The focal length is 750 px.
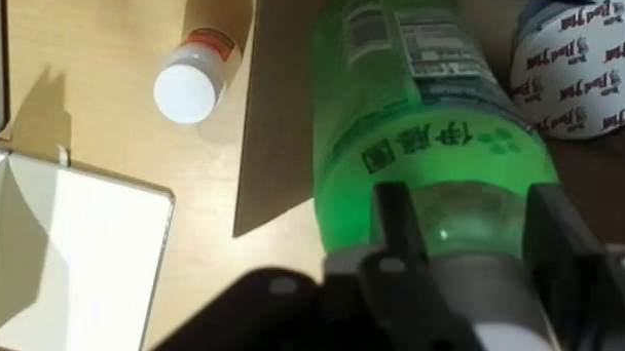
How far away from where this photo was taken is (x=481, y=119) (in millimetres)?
188

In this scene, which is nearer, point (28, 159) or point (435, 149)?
point (435, 149)

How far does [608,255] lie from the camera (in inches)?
5.24

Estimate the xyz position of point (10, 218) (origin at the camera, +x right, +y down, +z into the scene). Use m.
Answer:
(-0.261, 0.037, 0.664)

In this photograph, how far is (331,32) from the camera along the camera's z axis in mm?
298

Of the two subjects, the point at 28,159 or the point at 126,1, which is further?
the point at 28,159

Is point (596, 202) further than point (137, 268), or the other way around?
point (137, 268)

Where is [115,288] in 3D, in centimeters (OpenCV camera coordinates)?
(-18.1, 10.5, 70.4)

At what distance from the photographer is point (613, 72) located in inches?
19.46

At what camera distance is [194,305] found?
2.368 feet

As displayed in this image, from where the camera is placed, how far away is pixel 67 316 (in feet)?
2.360

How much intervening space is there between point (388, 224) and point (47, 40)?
52.8 centimetres

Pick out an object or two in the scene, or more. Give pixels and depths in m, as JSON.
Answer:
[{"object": "smooth green plastic bottle", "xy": [420, 105], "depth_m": 0.194}]

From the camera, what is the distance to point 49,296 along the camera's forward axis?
71.0 centimetres

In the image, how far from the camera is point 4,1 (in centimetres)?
60.0

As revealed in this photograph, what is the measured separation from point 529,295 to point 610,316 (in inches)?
1.31

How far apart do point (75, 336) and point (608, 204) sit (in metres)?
0.509

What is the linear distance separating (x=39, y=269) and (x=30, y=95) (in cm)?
16.5
